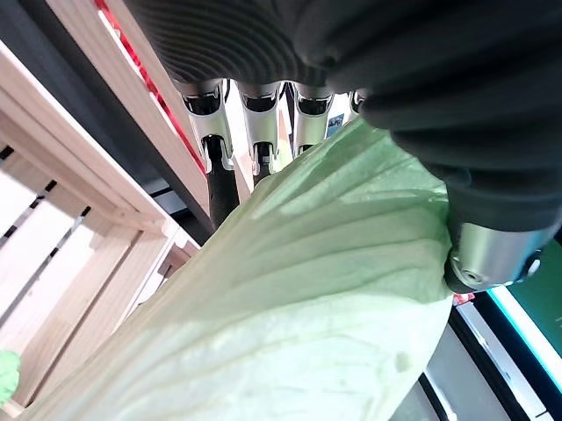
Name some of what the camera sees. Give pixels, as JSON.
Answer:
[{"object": "shared cabbage", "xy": [307, 316]}]

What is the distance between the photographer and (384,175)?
9.9cm

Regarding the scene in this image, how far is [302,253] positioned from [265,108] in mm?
84

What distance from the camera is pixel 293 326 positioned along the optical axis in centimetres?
8.9

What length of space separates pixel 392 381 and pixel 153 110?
42.5 centimetres

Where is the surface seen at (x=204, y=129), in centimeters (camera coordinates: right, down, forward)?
(-4.0, -4.7, 13.2)

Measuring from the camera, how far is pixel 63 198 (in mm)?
483

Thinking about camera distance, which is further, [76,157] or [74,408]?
[76,157]

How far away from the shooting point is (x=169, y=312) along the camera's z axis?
0.285ft

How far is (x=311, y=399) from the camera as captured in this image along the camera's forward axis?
92 millimetres

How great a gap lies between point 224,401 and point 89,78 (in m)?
0.435

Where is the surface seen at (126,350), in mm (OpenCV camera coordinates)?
(-48, 37, 83)

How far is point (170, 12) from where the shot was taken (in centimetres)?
6.7

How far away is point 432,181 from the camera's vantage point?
0.323 ft

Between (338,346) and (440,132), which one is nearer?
(440,132)

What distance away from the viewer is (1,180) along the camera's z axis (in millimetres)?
396

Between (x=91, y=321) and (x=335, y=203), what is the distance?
21.05 inches

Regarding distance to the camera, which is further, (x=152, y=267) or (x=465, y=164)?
(x=152, y=267)
